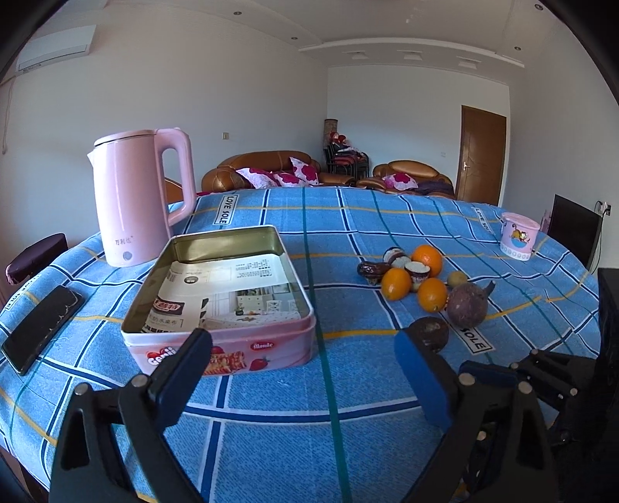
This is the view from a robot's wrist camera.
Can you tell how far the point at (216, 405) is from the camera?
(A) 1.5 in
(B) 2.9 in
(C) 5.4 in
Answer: C
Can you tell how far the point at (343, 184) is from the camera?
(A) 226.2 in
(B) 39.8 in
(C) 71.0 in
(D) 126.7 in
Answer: D
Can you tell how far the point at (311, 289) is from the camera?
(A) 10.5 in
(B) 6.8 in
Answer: A
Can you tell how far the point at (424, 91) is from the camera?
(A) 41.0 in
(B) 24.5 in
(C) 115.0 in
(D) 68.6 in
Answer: C
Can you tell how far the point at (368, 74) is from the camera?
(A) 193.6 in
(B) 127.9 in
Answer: B
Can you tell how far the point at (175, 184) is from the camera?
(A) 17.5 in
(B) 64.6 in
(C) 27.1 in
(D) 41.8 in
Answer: D
